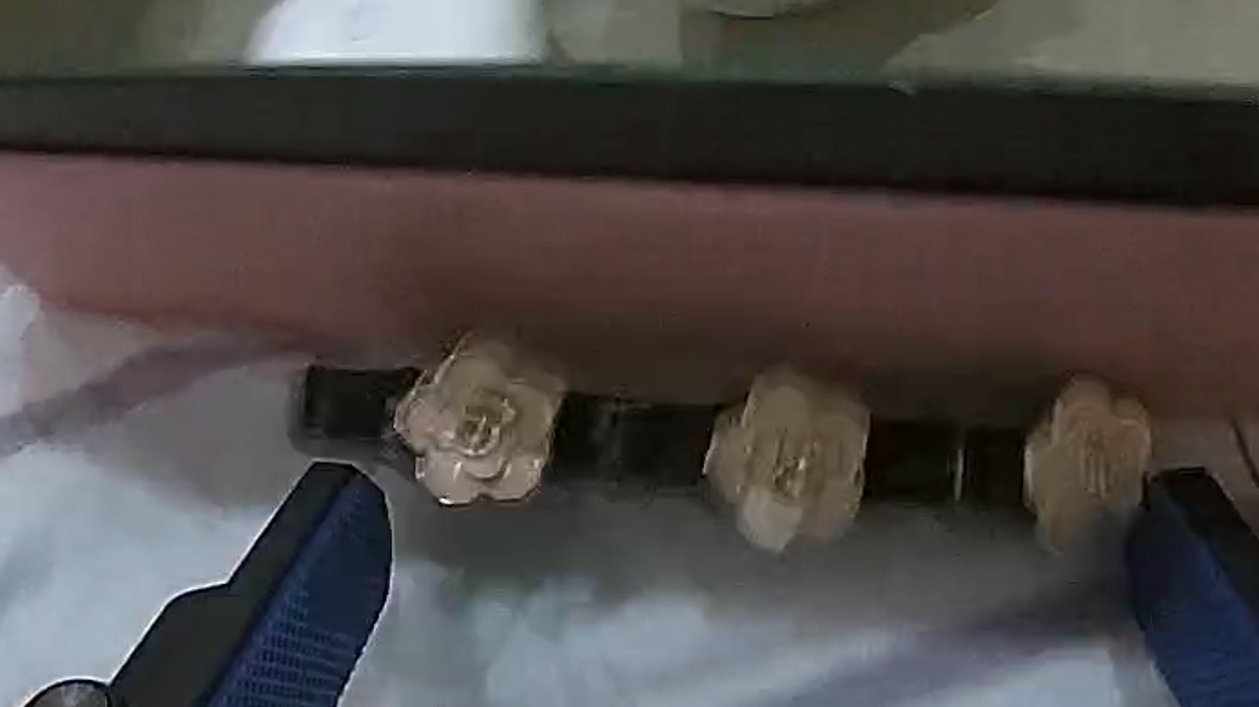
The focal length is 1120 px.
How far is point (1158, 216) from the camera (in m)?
0.08
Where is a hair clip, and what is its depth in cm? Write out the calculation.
Location: (757, 445)
Endpoints: (777, 552), (793, 372)
Size in the image = sqrt((793 - 777)^2 + (552 - 372)^2) = 181 px
Actual size ≈ 1.8 cm
Distance from the camera = focal length * actual size / size in the image = 1120 * 1.8 / 181 = 11.1 cm
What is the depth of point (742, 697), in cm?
11.0
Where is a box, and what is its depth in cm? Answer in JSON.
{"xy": [956, 272], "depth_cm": 9.3}
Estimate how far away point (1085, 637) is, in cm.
10.8
